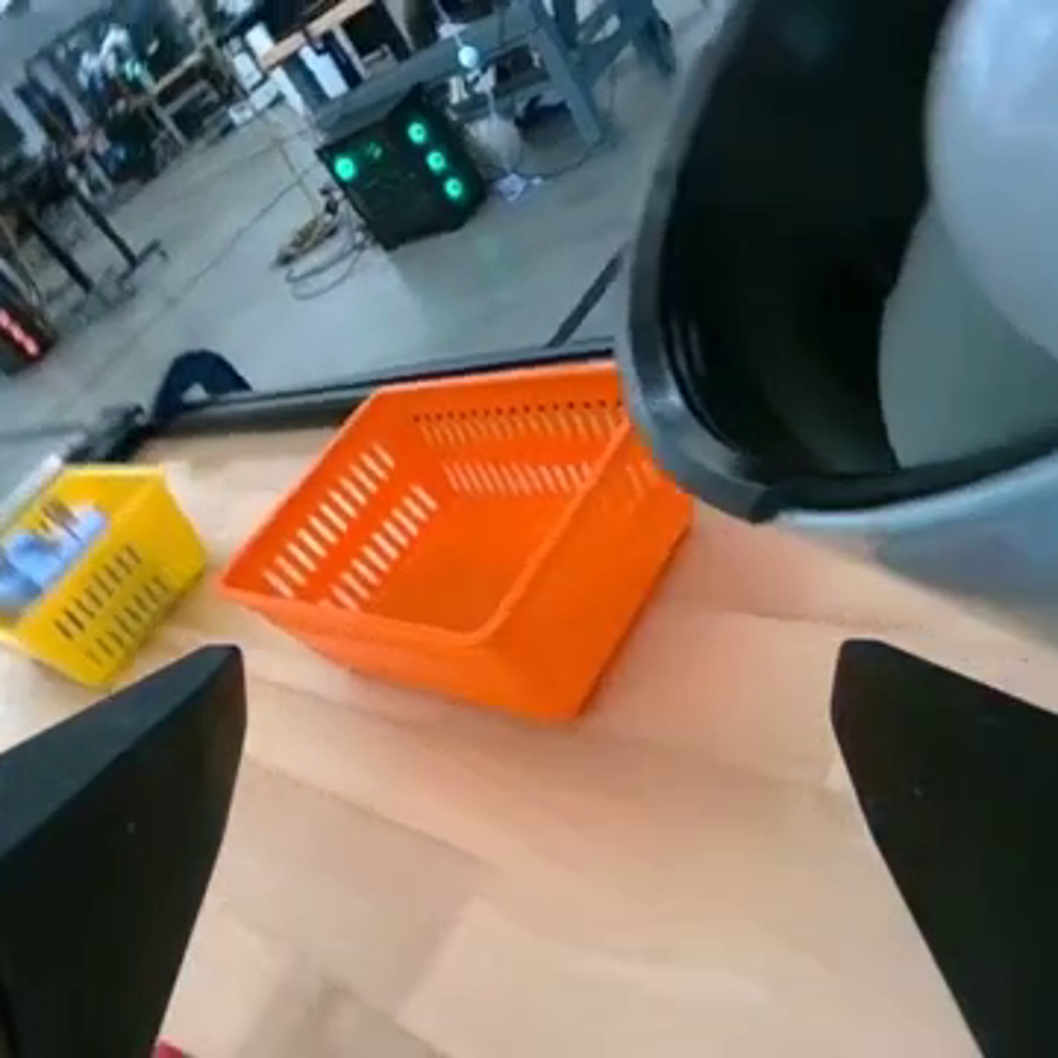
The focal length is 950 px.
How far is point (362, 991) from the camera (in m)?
0.255
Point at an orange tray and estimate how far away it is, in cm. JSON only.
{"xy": [465, 545], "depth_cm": 37.7}
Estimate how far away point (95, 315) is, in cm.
473.8
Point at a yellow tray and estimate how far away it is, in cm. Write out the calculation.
Pixel: (86, 574)
Edge pixels: (11, 645), (167, 489)
Apparent size = sqrt((167 - 11)^2 + (645 - 489)^2) = 221 px
True size ≈ 10.3 cm
Depth = focal length * true size / apparent size = 950 * 10.3 / 221 = 44.3 cm
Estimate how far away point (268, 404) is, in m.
0.612
